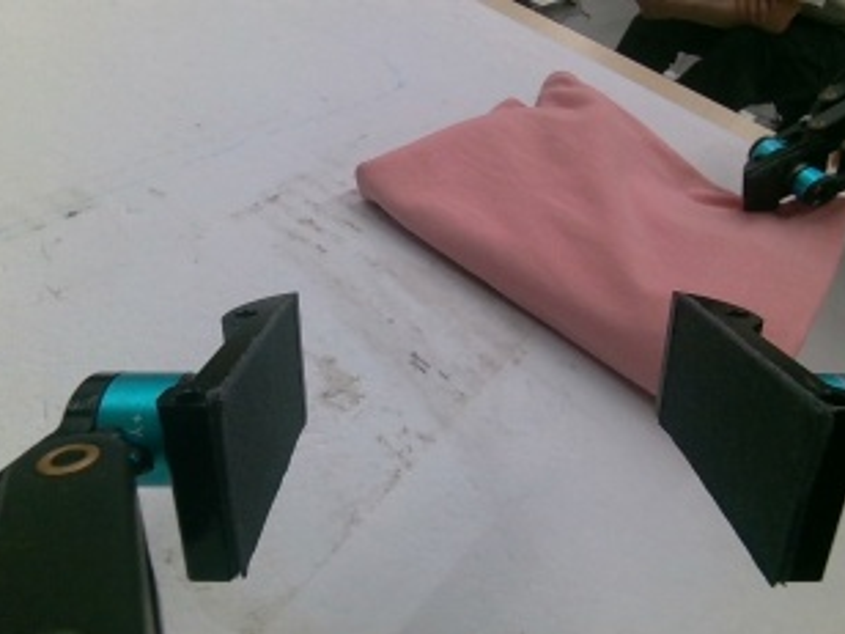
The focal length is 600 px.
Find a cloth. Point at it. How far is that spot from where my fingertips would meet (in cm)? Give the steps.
Where the fingertips would meet: pixel (481, 369), depth ≈ 11.4 cm
Cloth: pixel (591, 218), depth ≈ 25.8 cm
Forward = object depth - fingertip depth = 25.8 - 11.4 = 14.4 cm
Right of the fingertips ≈ 6.0 cm
Down from the fingertips ≈ -5.6 cm
Distance = sqrt(forward^2 + right^2 + down^2) = sqrt(14.4^2 + 6.0^2 + (-5.6)^2) = 16.6 cm
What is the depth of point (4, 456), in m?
0.150
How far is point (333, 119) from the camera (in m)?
0.326
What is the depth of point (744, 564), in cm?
18.8
